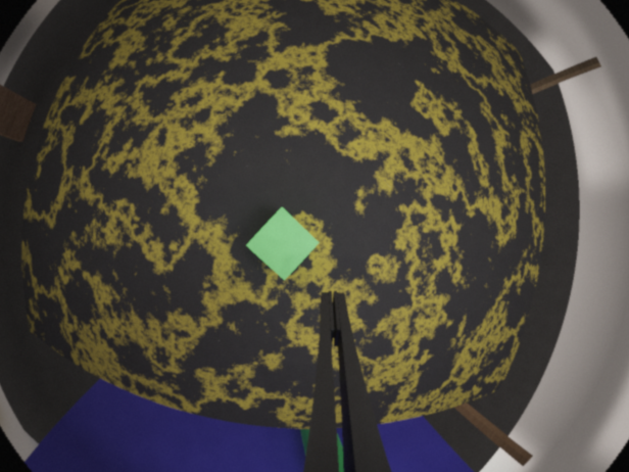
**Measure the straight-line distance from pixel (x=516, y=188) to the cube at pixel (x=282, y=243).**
42.4cm

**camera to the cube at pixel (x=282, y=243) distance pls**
19.0cm

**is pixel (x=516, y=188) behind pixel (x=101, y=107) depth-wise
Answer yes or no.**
yes

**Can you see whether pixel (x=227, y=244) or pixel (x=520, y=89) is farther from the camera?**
pixel (x=520, y=89)

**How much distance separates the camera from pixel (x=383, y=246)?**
25.3cm

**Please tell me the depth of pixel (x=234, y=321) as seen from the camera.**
22.6cm

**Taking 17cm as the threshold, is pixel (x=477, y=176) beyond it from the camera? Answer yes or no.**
yes

